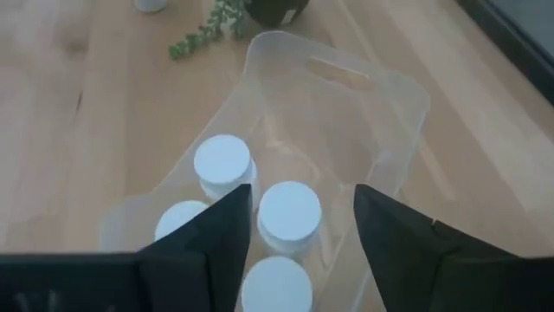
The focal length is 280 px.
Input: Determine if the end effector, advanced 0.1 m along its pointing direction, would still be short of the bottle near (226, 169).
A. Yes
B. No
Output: B
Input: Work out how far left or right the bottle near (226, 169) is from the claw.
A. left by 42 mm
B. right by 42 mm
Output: A
